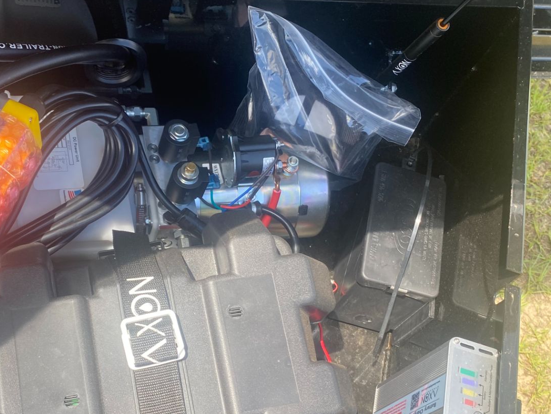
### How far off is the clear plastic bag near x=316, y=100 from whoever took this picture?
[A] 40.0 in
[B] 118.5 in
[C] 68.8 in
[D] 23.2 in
[A] 40.0 in

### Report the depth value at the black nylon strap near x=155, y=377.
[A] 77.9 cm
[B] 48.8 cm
[A] 77.9 cm

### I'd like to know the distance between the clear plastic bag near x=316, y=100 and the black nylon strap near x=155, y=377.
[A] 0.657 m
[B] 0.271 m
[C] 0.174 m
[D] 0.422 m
[D] 0.422 m

